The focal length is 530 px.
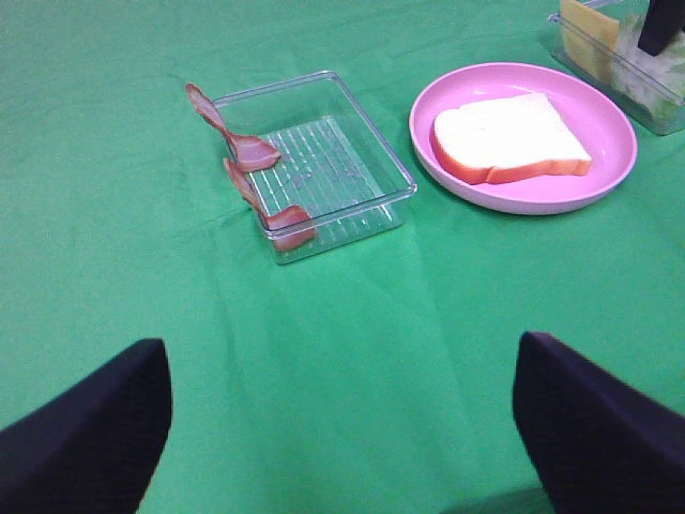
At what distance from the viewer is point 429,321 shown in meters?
0.408

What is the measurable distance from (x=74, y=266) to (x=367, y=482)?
0.970ft

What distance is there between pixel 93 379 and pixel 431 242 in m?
0.383

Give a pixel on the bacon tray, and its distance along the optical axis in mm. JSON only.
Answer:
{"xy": [354, 161], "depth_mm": 525}

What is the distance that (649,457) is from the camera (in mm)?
73

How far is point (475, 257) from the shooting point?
0.447 metres

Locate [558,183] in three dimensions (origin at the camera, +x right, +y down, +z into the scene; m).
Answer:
(0.203, -0.047, 0.496)

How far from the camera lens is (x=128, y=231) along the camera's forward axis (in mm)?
472

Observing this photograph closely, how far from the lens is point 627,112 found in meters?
0.571

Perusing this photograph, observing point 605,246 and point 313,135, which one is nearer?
point 605,246

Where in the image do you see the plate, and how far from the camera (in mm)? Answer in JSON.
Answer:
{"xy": [599, 183], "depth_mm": 486}

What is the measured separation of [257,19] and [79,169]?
12.79 inches

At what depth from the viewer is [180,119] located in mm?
575

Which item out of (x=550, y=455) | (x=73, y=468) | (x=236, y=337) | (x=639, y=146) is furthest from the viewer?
(x=639, y=146)

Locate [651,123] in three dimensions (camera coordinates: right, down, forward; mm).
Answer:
(322, -114, 554)

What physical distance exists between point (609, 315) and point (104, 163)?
1.567 ft

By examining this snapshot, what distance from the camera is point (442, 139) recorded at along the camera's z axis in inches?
20.08

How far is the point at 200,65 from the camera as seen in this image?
642 millimetres

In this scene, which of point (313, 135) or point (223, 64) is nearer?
point (313, 135)
